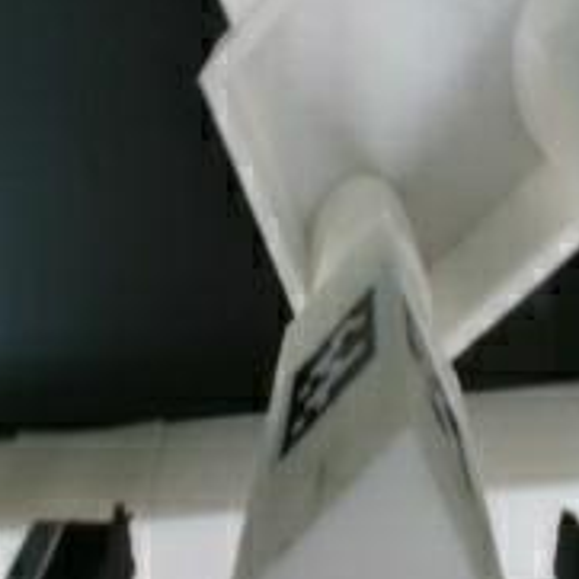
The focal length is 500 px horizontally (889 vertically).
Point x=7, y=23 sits 147 millimetres from the camera.
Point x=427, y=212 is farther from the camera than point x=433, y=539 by 92 millimetres.
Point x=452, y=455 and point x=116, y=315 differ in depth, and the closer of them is point x=452, y=455.
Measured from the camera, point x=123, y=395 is 175 millimetres away.
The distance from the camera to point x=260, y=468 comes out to 90 millimetres.
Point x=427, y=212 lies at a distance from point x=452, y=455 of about 82 millimetres.
